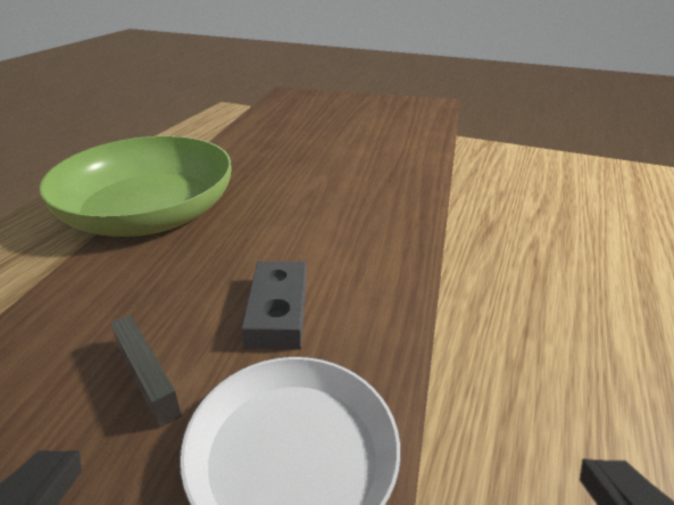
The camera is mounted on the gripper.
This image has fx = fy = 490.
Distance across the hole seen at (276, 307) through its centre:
16 mm
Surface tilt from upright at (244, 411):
89 deg
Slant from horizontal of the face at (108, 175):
40 deg
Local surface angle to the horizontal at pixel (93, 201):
1 deg
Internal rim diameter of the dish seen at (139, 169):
145 mm
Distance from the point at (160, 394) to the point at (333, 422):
82 mm
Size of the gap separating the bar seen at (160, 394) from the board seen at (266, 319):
46 mm
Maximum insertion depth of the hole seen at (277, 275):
5 mm
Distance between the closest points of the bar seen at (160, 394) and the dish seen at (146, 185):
90 mm
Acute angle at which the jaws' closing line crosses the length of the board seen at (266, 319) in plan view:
89 deg
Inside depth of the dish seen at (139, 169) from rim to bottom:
30 mm
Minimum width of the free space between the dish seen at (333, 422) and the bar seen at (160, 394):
13 mm
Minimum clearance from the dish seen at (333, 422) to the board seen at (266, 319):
19 mm
